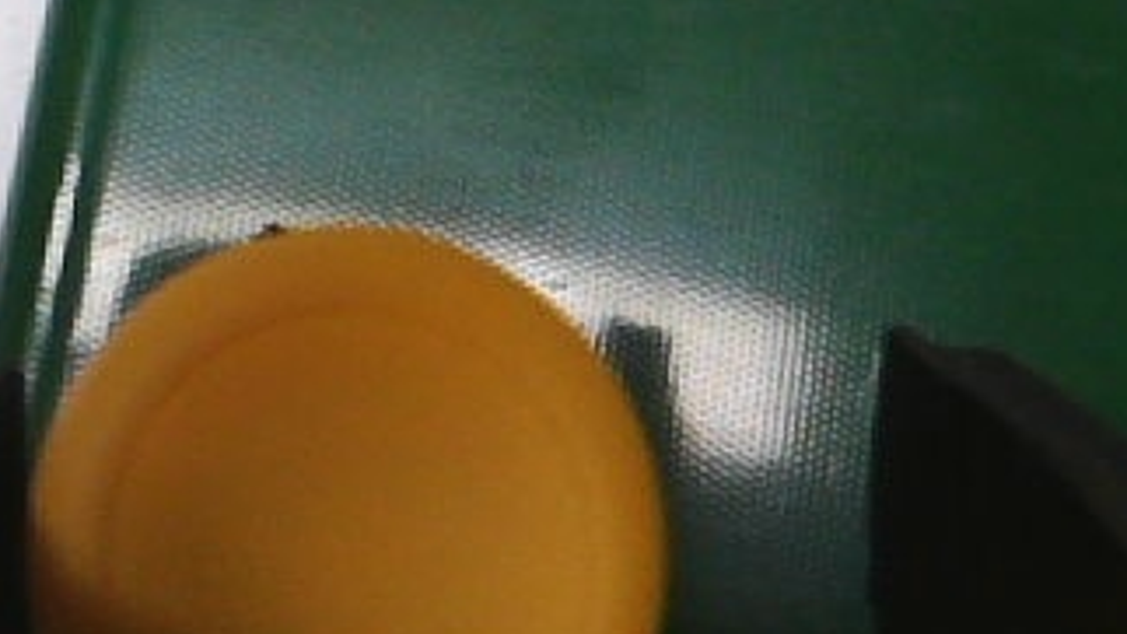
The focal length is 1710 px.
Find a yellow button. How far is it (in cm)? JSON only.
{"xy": [348, 499], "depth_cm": 11.5}
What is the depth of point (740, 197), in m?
0.183
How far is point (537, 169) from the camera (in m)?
0.182
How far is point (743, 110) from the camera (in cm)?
18.4
